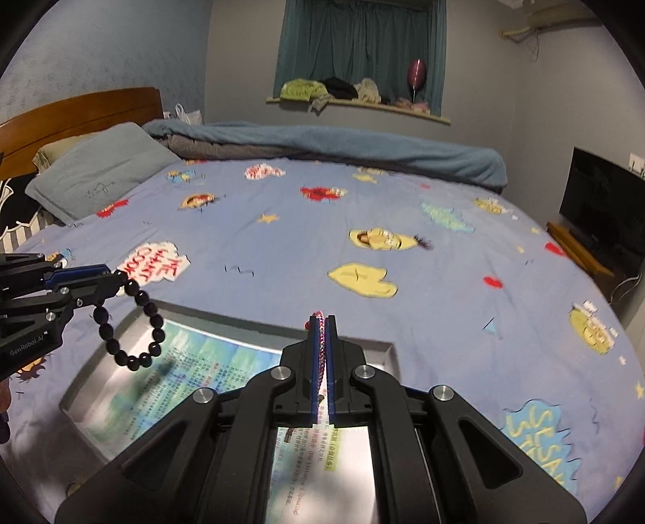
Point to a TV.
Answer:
(605, 202)

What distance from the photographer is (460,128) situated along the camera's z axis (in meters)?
1.71

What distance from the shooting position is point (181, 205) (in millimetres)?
585

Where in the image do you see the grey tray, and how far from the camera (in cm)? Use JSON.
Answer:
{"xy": [379, 347], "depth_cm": 21.9}

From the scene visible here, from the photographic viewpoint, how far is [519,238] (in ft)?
1.64

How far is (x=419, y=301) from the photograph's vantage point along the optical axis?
0.31m

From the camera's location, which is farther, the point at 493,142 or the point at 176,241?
the point at 493,142

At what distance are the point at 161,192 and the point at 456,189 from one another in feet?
3.42

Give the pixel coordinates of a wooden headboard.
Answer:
[81,109]

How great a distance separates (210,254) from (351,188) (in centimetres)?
47.8

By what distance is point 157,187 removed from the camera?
0.69 m

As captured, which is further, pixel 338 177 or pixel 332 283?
pixel 338 177

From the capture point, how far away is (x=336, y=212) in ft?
1.83

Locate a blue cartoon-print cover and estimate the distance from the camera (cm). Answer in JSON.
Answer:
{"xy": [363, 242], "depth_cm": 44.4}

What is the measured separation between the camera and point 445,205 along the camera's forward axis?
0.64m

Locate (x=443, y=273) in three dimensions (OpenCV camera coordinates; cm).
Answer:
(20.2, 1.6, 36.8)

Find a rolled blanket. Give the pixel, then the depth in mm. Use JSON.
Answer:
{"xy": [323, 149], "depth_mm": 980}

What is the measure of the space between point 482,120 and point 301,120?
166.4 cm

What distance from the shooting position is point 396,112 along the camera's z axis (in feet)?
5.80

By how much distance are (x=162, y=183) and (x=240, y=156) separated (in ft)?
1.27

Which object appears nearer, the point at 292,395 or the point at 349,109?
the point at 292,395

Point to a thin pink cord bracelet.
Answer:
(321,343)

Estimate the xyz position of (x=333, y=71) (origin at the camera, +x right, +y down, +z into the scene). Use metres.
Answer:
(0.150, -2.041, 2.051)
